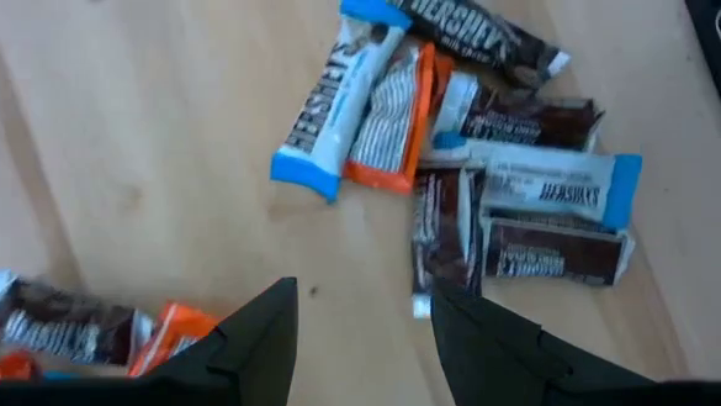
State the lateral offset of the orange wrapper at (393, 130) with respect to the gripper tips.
Right: 16 millimetres

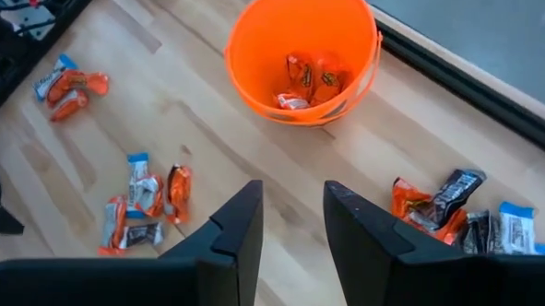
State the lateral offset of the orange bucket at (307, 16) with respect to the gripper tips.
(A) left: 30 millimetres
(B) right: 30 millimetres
B

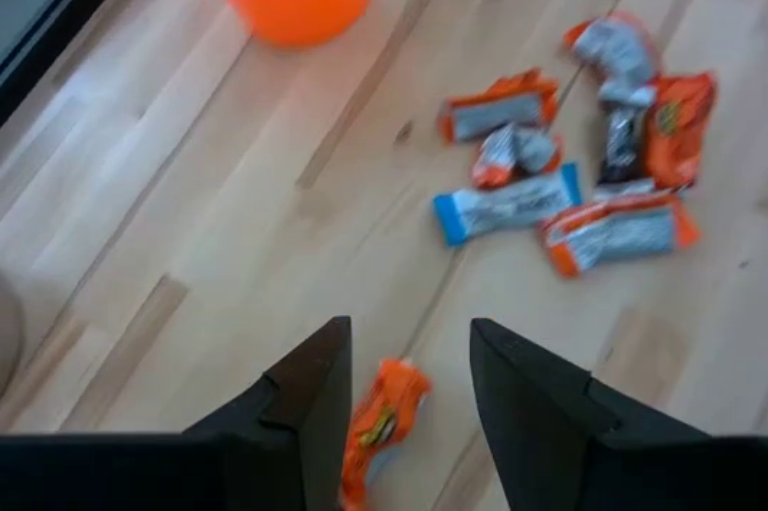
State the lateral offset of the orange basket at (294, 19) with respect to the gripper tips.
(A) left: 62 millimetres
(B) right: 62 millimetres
A

